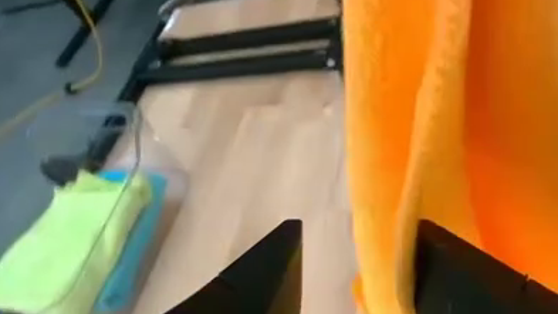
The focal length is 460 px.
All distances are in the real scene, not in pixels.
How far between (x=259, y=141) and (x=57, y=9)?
12.019ft

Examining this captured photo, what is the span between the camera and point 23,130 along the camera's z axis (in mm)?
2762

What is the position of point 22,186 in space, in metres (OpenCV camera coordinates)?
(-1.294, 0.153, 2.412)

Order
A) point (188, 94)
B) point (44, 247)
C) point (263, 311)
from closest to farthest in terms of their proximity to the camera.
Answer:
point (263, 311) → point (44, 247) → point (188, 94)

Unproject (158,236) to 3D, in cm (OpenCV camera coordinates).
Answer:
(-13.1, 8.7, 51.2)

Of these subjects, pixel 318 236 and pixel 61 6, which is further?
pixel 61 6

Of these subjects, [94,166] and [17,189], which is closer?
[94,166]

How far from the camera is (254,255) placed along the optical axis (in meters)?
0.086

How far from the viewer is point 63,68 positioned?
2.985 m

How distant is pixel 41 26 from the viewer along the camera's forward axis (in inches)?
139.47

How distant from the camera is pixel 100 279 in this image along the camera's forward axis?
43.7cm

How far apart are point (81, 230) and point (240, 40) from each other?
350 millimetres

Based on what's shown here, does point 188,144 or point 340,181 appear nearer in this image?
point 340,181

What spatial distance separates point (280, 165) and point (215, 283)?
1.389 ft

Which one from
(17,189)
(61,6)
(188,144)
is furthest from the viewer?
(61,6)

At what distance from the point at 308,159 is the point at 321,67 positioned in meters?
0.143

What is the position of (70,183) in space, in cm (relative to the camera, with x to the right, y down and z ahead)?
(-24.1, 3.2, 55.2)

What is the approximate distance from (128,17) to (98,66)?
423 millimetres

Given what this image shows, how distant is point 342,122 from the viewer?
1.634 ft

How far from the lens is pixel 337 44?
1.880ft

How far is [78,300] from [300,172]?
23.8 centimetres

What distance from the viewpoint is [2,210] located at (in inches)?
92.68

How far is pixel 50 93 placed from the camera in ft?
9.399
